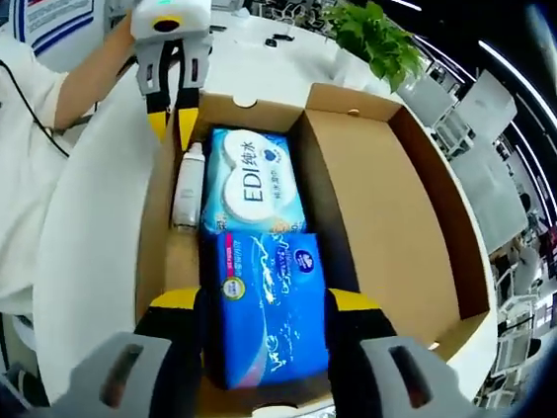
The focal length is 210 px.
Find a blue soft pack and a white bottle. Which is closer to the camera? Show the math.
Blue soft pack: pixel (271, 273), depth ≈ 16.0 cm
White bottle: pixel (187, 204), depth ≈ 20.2 cm
Comparison: 16.0 < 20.2
Closer to the camera: blue soft pack
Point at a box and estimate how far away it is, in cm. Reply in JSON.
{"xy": [389, 217], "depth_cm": 17.3}
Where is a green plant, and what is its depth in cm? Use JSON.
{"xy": [352, 35], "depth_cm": 41.9}
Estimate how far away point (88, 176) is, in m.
0.219
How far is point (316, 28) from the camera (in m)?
3.587
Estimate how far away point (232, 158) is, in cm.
20.8
